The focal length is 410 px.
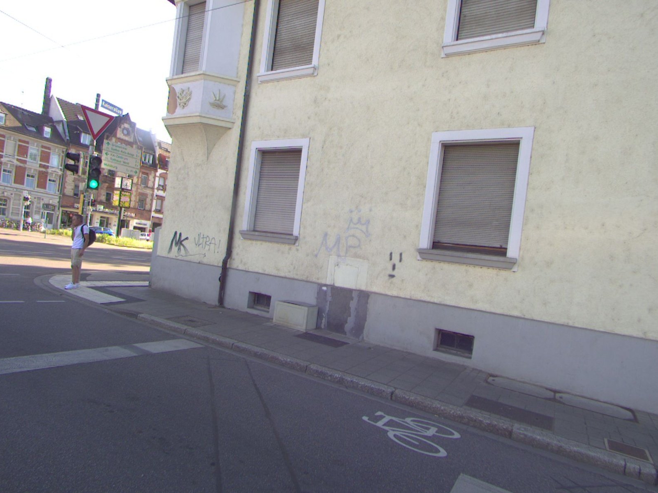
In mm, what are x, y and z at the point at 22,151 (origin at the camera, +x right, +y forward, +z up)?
(-38085, 49965, 11360)

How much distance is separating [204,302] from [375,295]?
4.26 metres

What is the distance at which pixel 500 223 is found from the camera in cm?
642

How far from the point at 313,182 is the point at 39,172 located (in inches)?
2270

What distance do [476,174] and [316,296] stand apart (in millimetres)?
3510

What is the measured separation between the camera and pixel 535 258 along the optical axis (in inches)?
237

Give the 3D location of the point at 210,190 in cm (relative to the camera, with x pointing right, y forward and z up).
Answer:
(-278, 951, 128)

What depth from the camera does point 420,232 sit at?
272 inches

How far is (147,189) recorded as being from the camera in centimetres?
6500

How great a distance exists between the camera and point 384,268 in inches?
283

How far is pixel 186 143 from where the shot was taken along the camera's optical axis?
32.3ft

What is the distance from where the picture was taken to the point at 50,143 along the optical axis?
5200 centimetres

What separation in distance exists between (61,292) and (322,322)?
597 centimetres

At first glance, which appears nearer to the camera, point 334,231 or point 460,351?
point 334,231

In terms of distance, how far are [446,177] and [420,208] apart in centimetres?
66

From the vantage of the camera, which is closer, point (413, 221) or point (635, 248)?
point (635, 248)

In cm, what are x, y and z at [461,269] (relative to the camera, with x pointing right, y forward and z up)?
(212, 652, -36)

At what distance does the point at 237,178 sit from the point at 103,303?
3.75 m

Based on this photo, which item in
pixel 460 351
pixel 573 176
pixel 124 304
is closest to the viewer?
pixel 573 176

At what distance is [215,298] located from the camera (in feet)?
29.7

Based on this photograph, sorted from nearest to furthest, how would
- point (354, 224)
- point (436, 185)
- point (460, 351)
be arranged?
point (436, 185)
point (354, 224)
point (460, 351)

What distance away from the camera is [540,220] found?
19.7 ft

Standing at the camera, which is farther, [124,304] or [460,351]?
[460,351]
